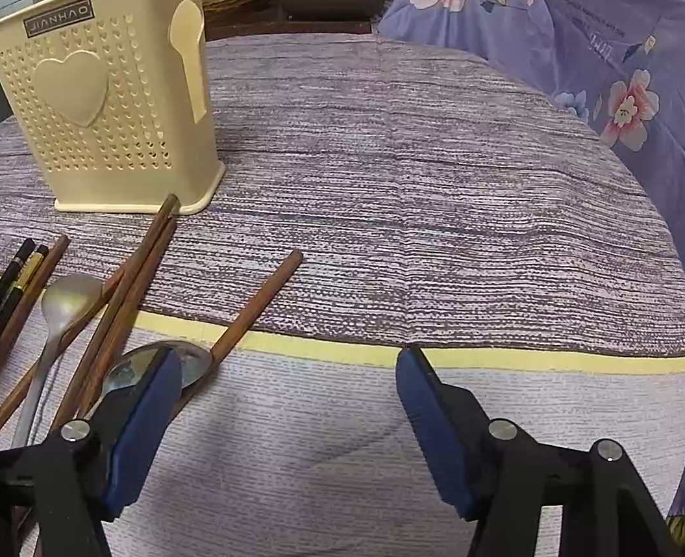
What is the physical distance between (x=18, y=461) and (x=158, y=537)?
84mm

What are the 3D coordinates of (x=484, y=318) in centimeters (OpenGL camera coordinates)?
(7.0, -2.0, -18.9)

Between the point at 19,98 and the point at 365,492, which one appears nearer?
the point at 365,492

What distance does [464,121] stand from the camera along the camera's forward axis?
13.28 inches

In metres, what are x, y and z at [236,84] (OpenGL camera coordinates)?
(-0.114, 0.215, -0.396)

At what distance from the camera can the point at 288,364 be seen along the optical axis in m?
0.17

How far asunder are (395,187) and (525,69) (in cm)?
66.6

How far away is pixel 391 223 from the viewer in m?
0.24

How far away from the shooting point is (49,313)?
6.93 inches

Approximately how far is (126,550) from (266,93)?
0.40 metres

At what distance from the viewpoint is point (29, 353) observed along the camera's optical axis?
163 mm

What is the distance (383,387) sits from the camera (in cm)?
16.7

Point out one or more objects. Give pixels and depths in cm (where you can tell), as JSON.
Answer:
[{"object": "spoon bowl", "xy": [193, 357], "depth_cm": 16.4}, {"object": "floral purple cloth", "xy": [678, 89]}]

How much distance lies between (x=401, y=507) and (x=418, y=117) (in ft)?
1.03

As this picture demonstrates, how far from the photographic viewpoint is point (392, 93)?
37.7 cm

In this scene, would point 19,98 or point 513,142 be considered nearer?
point 19,98

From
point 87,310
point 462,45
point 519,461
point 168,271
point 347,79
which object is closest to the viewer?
point 519,461

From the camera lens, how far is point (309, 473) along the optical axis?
140 mm
